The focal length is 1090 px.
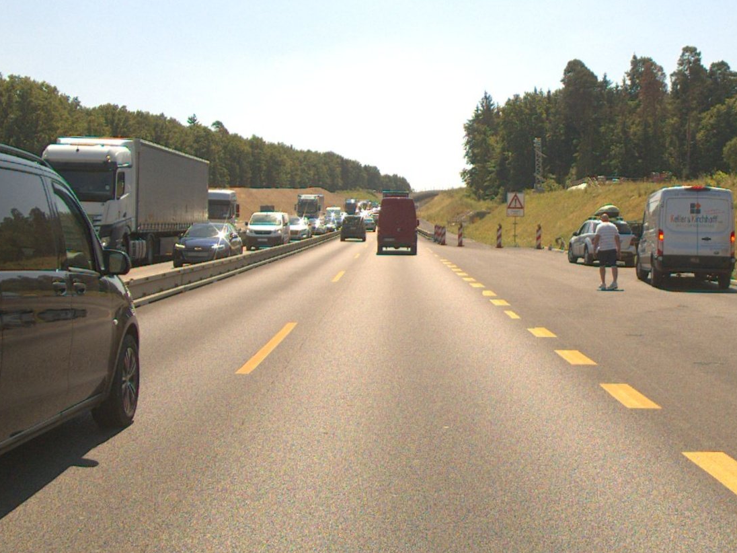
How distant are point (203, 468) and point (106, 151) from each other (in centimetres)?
2802

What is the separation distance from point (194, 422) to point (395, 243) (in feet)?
142

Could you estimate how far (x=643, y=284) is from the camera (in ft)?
94.4

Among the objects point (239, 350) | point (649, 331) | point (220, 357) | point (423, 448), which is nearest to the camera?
point (423, 448)

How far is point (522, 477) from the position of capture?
22.4 feet

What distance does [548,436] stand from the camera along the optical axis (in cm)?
815

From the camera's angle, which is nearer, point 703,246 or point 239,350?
point 239,350

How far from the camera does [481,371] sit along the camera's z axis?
11599mm

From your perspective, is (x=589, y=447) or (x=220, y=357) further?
(x=220, y=357)

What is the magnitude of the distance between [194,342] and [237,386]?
153 inches

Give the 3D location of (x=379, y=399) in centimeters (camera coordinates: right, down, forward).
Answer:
(10, 104, 974)

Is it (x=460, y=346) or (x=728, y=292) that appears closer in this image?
(x=460, y=346)

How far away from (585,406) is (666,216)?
19.2m

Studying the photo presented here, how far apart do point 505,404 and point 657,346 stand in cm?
527

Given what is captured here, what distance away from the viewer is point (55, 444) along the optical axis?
7.69 metres

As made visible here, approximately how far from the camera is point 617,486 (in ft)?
21.4

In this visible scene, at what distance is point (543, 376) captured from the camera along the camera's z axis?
11378mm

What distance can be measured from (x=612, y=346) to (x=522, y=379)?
3590 mm

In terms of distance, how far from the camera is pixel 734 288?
27.0 m

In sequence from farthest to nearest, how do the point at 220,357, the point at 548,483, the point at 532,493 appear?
the point at 220,357 > the point at 548,483 > the point at 532,493

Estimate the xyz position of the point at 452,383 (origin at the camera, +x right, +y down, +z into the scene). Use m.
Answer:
(0.82, 0.99, 10.65)

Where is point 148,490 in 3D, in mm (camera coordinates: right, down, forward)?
(-1275, 1182, 6463)

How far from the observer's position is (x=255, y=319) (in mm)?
17778
